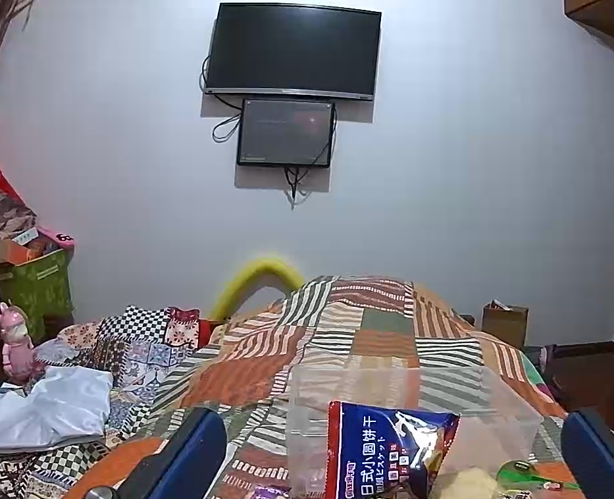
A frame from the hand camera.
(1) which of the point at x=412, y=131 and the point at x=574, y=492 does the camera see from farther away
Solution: The point at x=412, y=131.
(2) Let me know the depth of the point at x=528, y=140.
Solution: 1.76 meters.
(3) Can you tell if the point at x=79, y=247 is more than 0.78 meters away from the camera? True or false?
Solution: True.
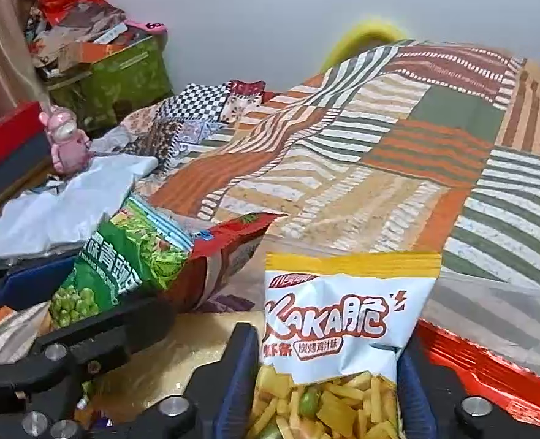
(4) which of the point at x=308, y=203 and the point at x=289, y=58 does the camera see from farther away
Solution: The point at x=289, y=58.
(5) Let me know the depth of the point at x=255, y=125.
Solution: 0.57 meters.
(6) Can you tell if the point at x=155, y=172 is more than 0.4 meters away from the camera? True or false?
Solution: True.
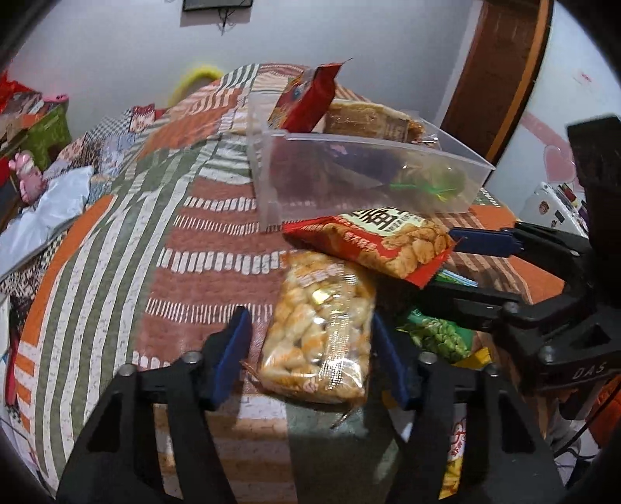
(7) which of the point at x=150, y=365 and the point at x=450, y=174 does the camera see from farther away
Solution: The point at x=450, y=174.
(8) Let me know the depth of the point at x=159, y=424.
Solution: 0.08 meters.
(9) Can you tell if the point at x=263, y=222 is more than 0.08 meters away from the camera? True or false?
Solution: True.
